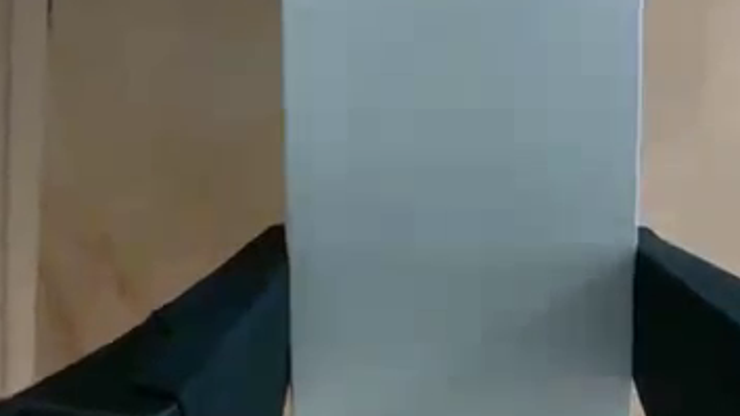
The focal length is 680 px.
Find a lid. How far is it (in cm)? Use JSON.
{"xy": [458, 151], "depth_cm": 8.5}
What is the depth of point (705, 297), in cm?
7.8
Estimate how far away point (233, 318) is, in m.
0.073
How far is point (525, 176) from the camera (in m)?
0.085
